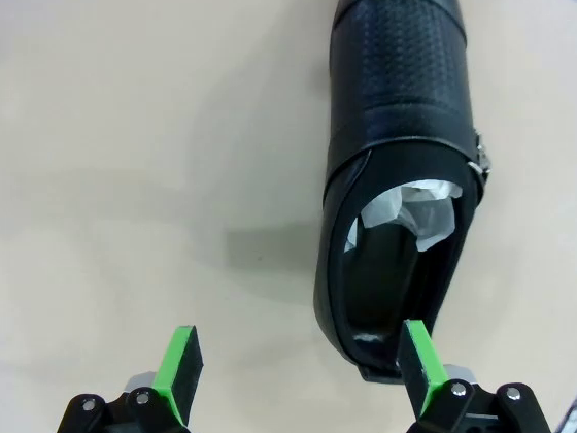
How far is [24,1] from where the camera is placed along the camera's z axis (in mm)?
204

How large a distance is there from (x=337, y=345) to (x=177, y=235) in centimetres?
13.4

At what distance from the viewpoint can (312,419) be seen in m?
0.29

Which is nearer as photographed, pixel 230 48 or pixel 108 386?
pixel 230 48

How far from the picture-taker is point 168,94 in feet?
0.75

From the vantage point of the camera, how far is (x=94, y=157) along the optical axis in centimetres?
23.7

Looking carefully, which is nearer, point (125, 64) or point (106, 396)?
point (125, 64)

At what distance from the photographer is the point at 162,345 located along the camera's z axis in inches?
10.76

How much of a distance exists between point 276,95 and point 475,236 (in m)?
0.17

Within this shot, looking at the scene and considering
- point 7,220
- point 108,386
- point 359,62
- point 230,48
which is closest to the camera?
point 359,62

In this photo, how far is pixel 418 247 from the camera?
0.19 meters

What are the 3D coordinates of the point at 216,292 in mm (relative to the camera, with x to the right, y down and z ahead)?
(-51, 54, 262)

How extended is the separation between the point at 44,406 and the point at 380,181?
390mm

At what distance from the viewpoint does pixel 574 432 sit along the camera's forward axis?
1.48 m

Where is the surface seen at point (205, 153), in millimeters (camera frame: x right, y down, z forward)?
(-54, -41, 238)

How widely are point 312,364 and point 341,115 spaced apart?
193mm

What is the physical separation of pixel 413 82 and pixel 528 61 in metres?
0.14

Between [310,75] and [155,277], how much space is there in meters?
0.18

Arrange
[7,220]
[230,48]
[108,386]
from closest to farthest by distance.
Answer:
1. [230,48]
2. [7,220]
3. [108,386]

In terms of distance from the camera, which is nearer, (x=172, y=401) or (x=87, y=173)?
(x=172, y=401)

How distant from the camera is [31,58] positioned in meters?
0.22

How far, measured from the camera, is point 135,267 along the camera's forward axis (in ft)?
0.84

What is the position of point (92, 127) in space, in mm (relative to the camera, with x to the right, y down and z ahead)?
(-137, -63, 232)
